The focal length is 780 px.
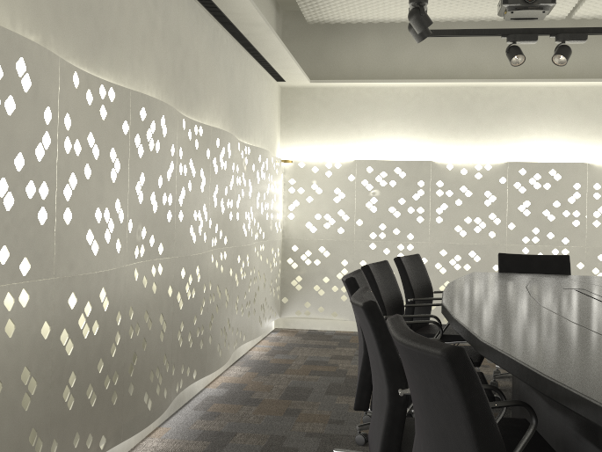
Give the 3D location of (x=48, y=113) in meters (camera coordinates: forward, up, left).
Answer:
(2.34, 0.34, 0.77)

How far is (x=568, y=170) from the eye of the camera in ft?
20.0

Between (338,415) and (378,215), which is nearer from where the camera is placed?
(338,415)

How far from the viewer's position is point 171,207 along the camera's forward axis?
3405 millimetres

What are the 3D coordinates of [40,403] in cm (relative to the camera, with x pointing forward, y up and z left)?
(222, -50, 74)

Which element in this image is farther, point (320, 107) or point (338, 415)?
point (320, 107)

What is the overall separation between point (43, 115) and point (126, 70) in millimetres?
861

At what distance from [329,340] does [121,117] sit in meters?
3.54

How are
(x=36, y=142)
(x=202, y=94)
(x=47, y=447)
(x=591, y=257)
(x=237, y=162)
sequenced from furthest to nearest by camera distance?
(x=591, y=257)
(x=237, y=162)
(x=202, y=94)
(x=47, y=447)
(x=36, y=142)

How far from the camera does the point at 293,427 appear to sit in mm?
3533

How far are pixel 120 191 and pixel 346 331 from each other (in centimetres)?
394

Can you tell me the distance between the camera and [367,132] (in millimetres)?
6442

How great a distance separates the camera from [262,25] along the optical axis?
4378 mm

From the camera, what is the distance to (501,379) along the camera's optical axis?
4722mm

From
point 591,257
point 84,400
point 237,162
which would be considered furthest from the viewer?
point 591,257

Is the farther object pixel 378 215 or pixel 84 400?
pixel 378 215

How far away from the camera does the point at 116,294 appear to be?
2747 mm

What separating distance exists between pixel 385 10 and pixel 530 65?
1.34 meters

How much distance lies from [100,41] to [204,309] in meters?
1.69

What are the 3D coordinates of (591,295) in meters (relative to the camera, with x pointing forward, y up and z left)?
(3.27, -0.29, -1.21)

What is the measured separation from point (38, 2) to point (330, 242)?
4.28 metres

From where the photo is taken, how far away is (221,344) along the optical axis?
14.2 ft

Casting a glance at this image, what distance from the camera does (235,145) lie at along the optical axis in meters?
4.62
